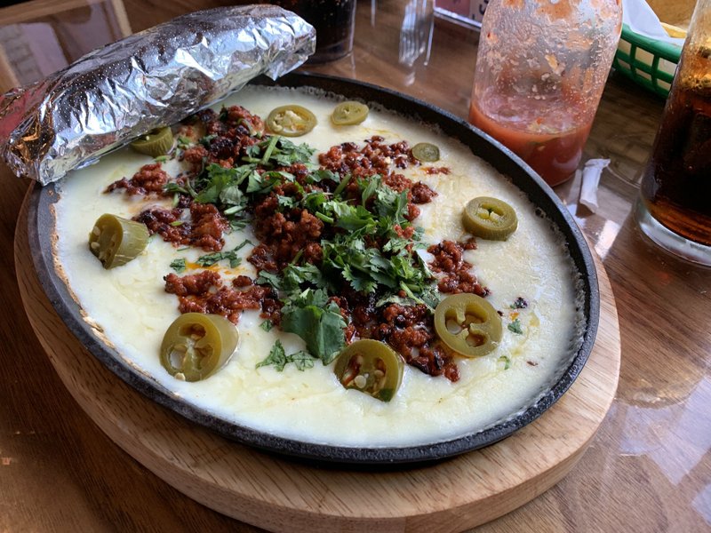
Sanity check: how long is the red liquid in glass at pixel <536, 132> really? (Unit: centimetres) Answer in JSON. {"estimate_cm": 6.5}
How far away does the melted white cheese sit from the point where this was shot? (Unit: centimetres) Answer in JSON. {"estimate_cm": 35.8}
From the camera's point of view, is the chorizo crumble or the green plastic basket farther away? Answer in JSON. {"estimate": "green plastic basket"}
need width of the melted white cheese
(Unit: centimetres) Answer in JSON. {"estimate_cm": 14.4}
